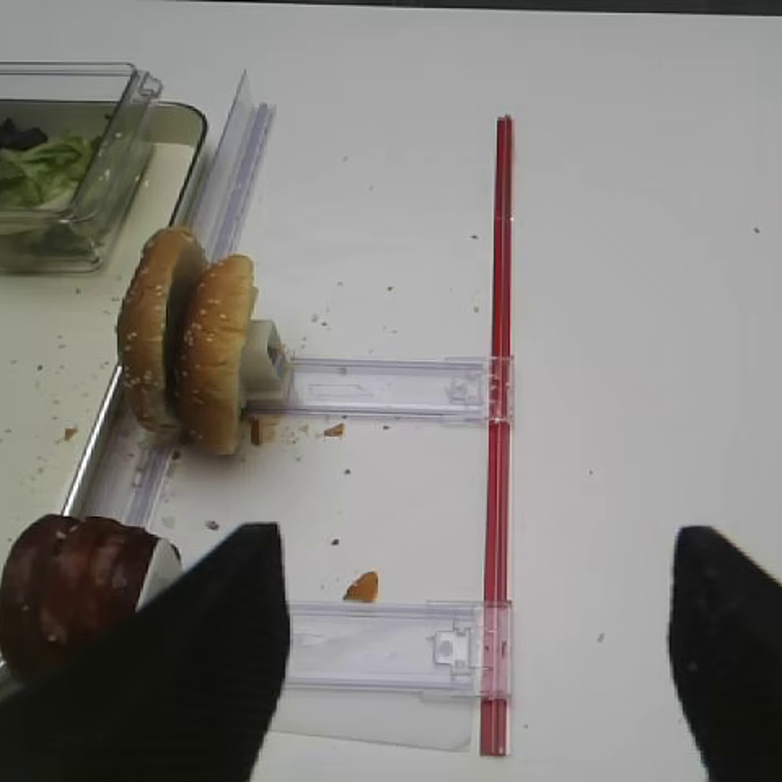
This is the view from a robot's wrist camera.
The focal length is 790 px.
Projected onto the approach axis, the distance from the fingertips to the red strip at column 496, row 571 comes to 19.6 cm.
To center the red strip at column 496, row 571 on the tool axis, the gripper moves 0.8 cm right and 14.0 cm down.
